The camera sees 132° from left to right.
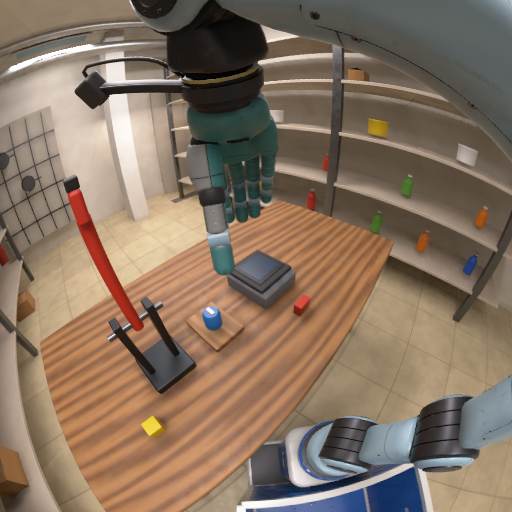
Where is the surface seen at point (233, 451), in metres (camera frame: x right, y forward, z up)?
(-0.053, 0.375, -0.458)

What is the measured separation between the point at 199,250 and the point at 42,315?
7.309ft

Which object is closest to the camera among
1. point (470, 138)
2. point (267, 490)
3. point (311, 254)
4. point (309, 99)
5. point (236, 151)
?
point (236, 151)

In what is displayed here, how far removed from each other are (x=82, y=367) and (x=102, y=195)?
362.3 cm

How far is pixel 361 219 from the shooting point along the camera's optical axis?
2.181 m

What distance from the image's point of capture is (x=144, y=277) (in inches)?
34.58

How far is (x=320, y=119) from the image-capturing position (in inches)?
83.90

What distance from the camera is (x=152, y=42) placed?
1.806m

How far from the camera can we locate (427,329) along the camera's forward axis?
1.419 meters

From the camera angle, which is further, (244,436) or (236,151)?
(244,436)

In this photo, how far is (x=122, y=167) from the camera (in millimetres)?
2568

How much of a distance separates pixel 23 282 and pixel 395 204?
4603 mm

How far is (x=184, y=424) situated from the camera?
0.425 metres

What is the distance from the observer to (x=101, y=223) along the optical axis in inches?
125.34

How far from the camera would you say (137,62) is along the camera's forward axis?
2.375 m

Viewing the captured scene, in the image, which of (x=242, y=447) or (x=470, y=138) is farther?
(x=470, y=138)

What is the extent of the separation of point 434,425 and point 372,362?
134.7cm

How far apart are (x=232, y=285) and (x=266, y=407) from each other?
0.448 meters

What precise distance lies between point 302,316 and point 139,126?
4087 millimetres

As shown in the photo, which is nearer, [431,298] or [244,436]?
[244,436]

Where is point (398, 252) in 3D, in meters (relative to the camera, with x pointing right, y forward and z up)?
(1.269, 1.694, 0.031)

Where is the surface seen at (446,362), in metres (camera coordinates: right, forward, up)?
(1.495, 1.138, -0.836)

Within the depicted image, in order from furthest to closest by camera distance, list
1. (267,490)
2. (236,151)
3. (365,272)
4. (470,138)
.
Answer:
(470,138)
(365,272)
(267,490)
(236,151)
